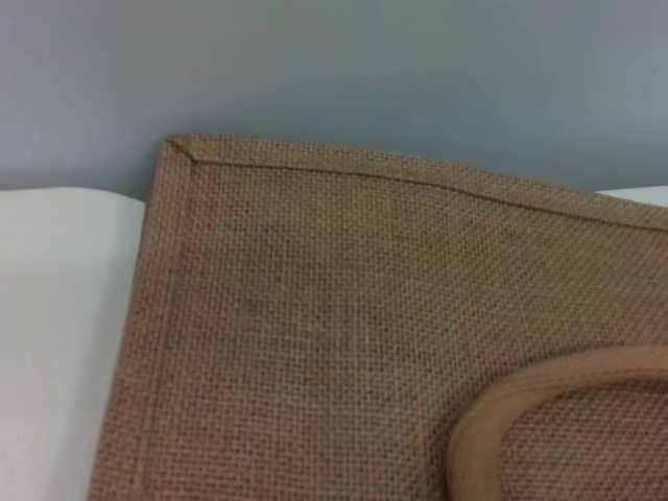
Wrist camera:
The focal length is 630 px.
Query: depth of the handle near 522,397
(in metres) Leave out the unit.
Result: 0.210
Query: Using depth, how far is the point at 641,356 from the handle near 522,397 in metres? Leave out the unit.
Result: 0.049
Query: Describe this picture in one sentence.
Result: A close-up shows the corner of a brown, coarsely woven fabric item with stitched edges and a curved tan strap, in front of a plain grey background with white areas at the sides.
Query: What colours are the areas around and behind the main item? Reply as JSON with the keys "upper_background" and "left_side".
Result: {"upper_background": "grey", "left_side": "white"}
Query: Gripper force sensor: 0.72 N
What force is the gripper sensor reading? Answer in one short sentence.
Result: The gripper force sensor reads 0.72 N.
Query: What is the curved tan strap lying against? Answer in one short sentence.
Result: The strap is against the front of the brown woven fabric.
